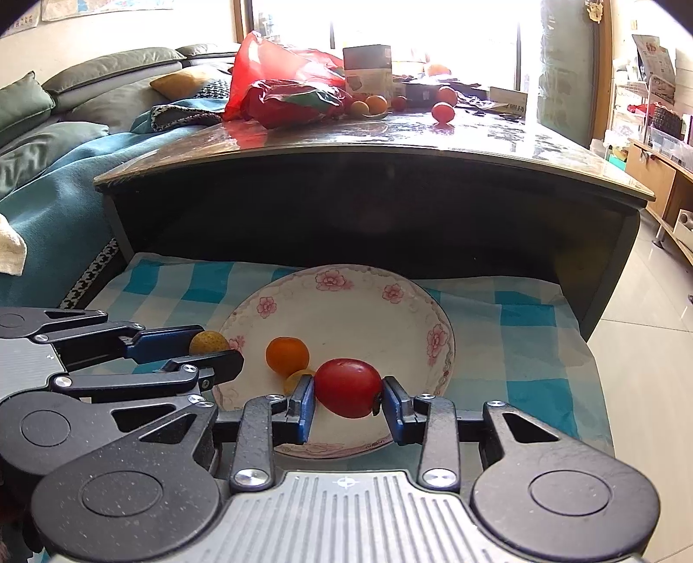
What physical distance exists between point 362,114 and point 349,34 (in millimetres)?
2468

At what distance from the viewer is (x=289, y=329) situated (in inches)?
10.91

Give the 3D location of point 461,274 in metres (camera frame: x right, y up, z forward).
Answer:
(0.115, 0.032, 0.305)

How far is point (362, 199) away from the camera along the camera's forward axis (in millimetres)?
269

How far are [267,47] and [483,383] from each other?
653 mm

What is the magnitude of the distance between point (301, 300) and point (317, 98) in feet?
0.700

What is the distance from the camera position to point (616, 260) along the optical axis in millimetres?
235

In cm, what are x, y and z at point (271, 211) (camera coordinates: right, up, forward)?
(-7.4, 9.3, 29.9)

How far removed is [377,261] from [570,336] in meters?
0.200

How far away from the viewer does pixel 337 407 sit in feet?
0.428

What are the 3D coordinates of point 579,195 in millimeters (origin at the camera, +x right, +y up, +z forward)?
(196, 94, 206)

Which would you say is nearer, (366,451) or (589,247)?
(366,451)

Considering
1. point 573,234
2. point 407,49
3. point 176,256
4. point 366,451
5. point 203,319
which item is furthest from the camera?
point 407,49

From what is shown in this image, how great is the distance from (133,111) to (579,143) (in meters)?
2.901

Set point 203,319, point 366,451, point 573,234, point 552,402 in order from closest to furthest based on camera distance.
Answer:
point 366,451 < point 552,402 < point 573,234 < point 203,319

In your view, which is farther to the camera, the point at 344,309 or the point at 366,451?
the point at 344,309

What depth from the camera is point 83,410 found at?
0.076 m

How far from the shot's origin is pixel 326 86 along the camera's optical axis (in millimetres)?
320

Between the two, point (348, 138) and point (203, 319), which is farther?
point (203, 319)

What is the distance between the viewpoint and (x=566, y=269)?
266 mm

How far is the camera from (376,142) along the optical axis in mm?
230

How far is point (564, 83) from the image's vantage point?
5.258ft

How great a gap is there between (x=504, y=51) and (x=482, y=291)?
2.549 m
